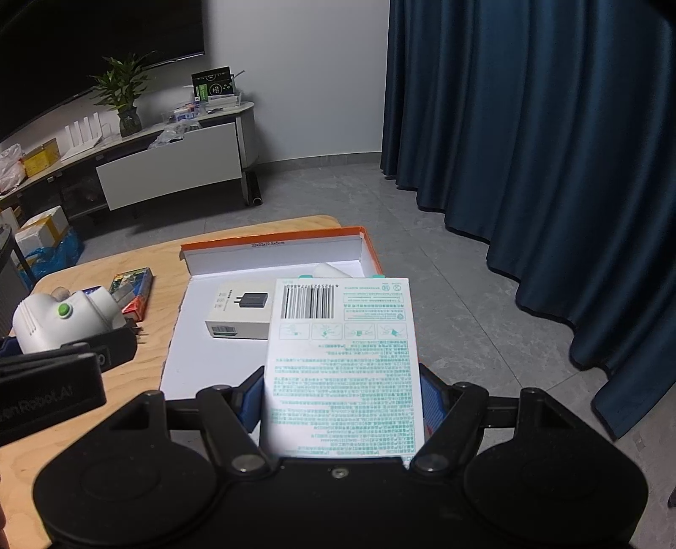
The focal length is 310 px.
In this picture, how far from the camera is point [392, 238]? In cm, please.
112.1 centimeters
Is point [190, 294] further back in the scene than point [386, 290]?
yes
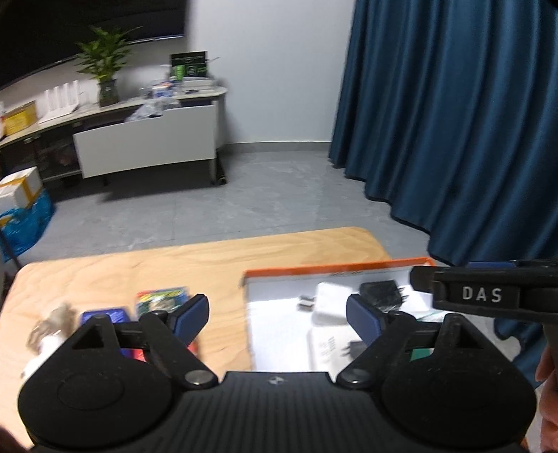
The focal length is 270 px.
In this picture, how far from the camera is point [235, 19]? In cm, please.
102.6 centimeters
Is point [251, 57] further back in the scene than point [484, 189]?
yes
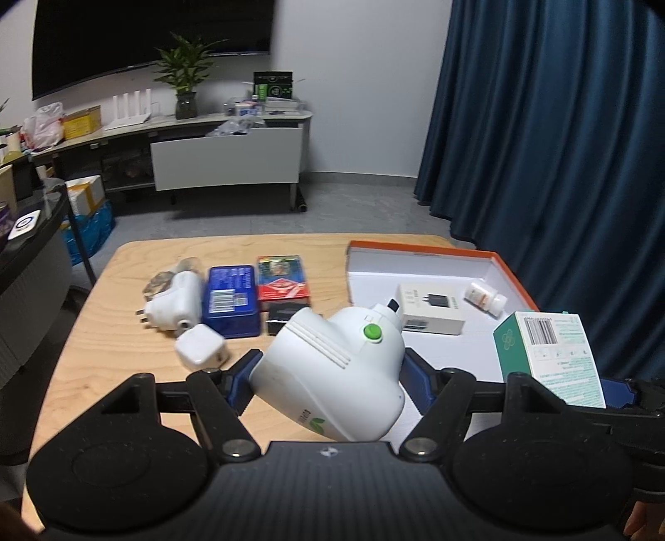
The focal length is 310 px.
In this picture, how far from the camera is point [525, 313]? In cm, please.
16.7 centimeters
Is point [573, 259] further back in the scene than point [416, 264]?
yes
